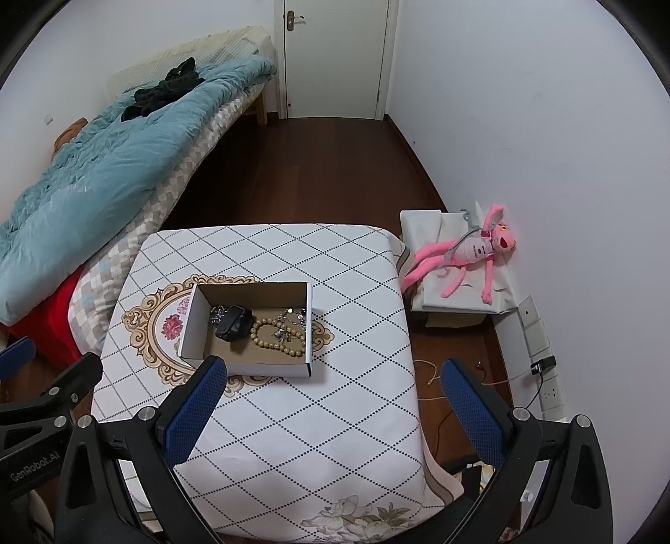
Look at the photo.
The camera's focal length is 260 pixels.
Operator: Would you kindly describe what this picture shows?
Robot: It shows a narrow bedroom with a dark wooden floor, where robot grippers reach toward a cloth-covered table holding an open box, with a bed on the left and a pink plush toy on the right.
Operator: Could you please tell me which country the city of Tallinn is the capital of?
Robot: Tallinn is the capital of Estonia.
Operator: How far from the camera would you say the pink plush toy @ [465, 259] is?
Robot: 29.7 in
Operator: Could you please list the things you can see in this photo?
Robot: I can see a bed with a blue quilt, a table with a patterned cloth, an open box holding beads and a black item, a pink plush toy, a white door, wall sockets and black gripper parts with blue pads.
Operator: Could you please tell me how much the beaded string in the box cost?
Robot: Sorry, the photo can't show its price.
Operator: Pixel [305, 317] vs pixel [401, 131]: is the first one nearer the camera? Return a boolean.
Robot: true
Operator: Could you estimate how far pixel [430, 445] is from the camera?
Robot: 25.2 in
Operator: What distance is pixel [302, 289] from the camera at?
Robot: 14.4 in
